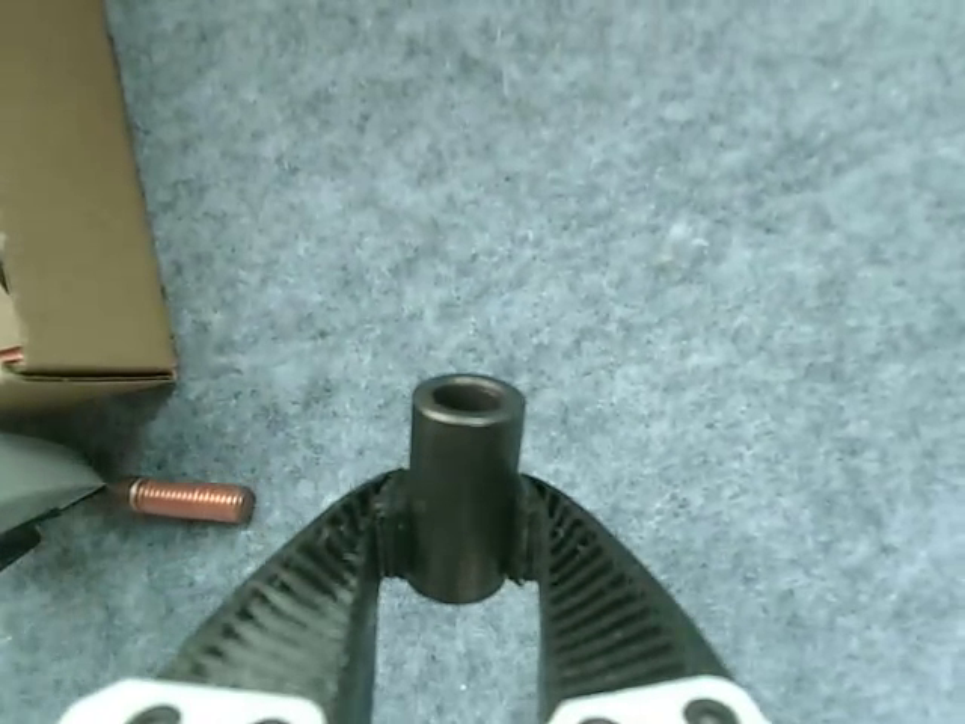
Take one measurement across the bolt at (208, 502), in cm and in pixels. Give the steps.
Actual span ≈ 3.5 cm
Endpoints: (126, 495), (254, 506)
Apparent span = sqrt((254 - 126)^2 + (506 - 495)^2) = 128 px
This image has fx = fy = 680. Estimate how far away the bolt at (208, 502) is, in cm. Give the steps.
Distance = focal length * actual span / apparent span = 680 * 3.5 / 128 = 18.6 cm
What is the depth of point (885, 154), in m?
0.148
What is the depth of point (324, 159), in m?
0.176
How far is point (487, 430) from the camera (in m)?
0.101
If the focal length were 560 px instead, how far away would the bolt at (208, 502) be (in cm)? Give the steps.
Distance = focal length * actual span / apparent span = 560 * 3.5 / 128 = 15.3 cm
